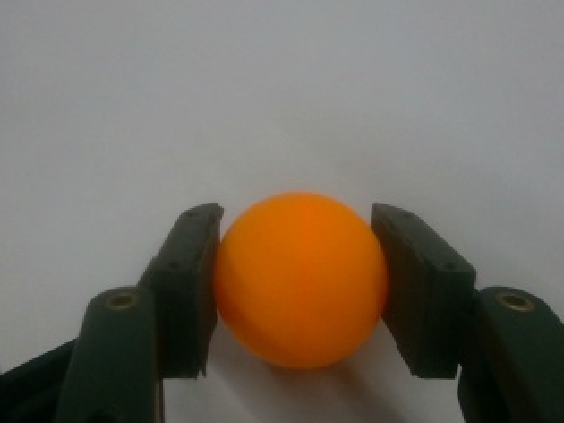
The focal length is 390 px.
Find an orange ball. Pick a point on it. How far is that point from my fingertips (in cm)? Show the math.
Where the fingertips would meet: at (291, 230), depth ≈ 11.2 cm
Orange ball: at (299, 267), depth ≈ 7.6 cm
Forward = object depth - fingertip depth = 7.6 - 11.2 = -3.6 cm
Right of the fingertips ≈ -0.1 cm
Down from the fingertips ≈ 0.5 cm
Total distance = sqrt(forward^2 + right^2 + down^2) = sqrt((-3.6)^2 + (-0.1)^2 + 0.5^2) = 3.6 cm
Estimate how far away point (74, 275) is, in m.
0.123
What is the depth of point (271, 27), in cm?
19.1
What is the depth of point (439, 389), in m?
0.105
